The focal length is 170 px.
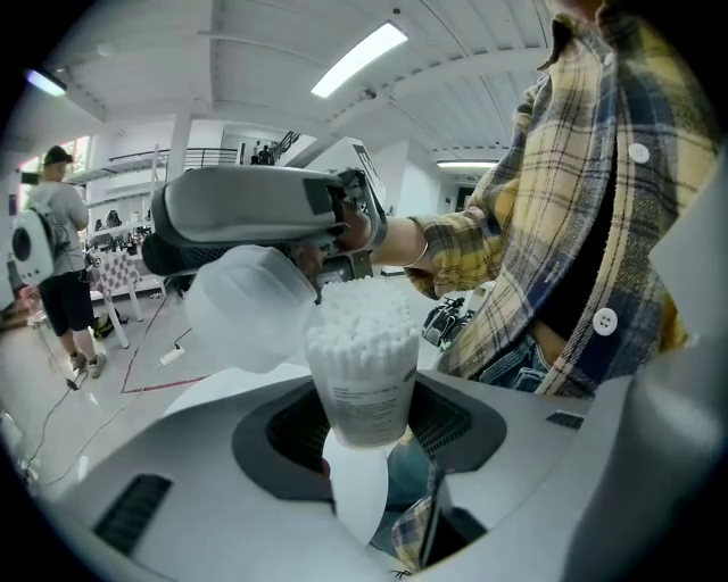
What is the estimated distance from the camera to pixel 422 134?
2.356 metres

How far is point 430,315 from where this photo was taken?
1.668 meters

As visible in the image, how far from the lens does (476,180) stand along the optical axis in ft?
11.258

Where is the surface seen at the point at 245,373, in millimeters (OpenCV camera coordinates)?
(-311, 215, 365)

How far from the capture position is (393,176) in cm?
304.1

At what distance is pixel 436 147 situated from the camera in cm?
268.0

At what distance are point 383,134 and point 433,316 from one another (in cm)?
336.2

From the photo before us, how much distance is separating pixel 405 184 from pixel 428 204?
86.4cm

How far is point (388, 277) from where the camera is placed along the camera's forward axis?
3.567 metres

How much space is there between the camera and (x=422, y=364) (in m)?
1.386

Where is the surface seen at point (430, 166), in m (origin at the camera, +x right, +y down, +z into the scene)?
(1.408, -2.700, 3.137)

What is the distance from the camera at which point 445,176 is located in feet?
11.620

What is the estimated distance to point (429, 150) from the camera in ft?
9.470

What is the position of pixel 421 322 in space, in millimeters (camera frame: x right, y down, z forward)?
(684, 395, 2038)

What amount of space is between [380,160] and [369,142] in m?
0.459

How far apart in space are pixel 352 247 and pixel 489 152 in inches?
151.94
